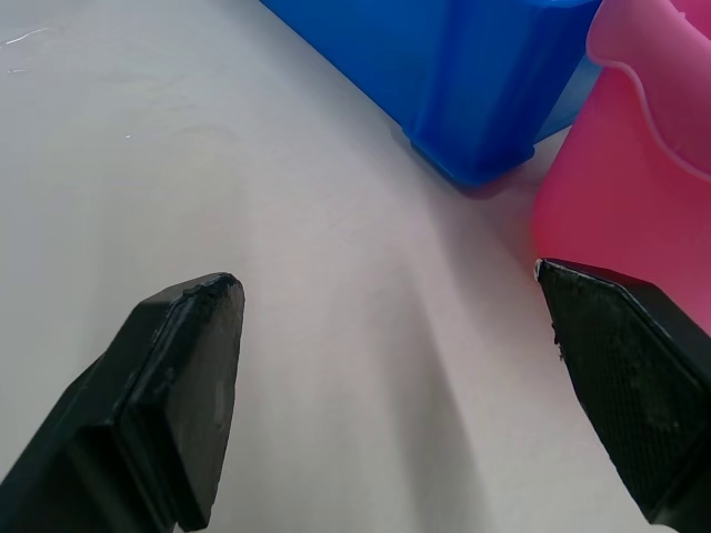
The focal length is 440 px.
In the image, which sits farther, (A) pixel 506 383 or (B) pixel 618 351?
(A) pixel 506 383

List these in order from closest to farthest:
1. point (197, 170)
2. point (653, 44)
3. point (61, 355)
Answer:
point (653, 44) < point (61, 355) < point (197, 170)

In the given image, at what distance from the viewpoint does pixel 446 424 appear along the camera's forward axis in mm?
140

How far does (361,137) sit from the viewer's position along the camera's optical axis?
0.224 meters

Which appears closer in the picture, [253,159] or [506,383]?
[506,383]

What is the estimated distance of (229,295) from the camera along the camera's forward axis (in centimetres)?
8.8

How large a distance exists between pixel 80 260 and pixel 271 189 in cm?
8.1

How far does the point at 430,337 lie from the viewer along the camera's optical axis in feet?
0.522

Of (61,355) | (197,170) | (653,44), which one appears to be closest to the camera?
(653,44)

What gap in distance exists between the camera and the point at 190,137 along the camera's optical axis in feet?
0.691

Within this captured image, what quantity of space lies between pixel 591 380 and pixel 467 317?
87mm

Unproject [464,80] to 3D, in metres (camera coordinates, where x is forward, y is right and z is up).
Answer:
(0.177, 0.045, 0.075)

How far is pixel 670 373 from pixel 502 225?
142 millimetres

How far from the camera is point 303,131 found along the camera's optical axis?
22.2 cm

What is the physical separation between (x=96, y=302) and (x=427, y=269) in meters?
0.125

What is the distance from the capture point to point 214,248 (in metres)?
0.174

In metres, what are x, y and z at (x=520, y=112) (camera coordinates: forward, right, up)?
(0.179, 0.068, 0.062)

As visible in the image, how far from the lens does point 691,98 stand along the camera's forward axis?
9.8 cm

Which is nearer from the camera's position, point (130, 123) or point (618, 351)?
point (618, 351)

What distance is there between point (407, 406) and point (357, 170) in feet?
0.375

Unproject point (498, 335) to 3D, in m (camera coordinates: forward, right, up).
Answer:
(0.161, 0.053, -0.027)

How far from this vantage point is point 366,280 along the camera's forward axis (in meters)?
0.172

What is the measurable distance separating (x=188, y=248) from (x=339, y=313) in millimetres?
66
